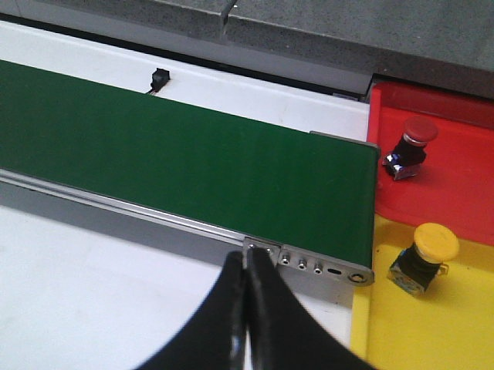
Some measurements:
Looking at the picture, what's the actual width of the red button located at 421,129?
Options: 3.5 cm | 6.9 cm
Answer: 3.5 cm
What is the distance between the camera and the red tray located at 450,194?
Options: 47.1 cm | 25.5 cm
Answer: 47.1 cm
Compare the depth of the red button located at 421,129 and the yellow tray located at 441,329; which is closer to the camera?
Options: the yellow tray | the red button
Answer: the yellow tray
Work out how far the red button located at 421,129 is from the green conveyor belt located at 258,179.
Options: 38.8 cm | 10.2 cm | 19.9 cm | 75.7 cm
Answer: 19.9 cm
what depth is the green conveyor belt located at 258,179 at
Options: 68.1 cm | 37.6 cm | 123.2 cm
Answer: 37.6 cm
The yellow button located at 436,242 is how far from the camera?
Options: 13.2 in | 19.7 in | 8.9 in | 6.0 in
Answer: 13.2 in
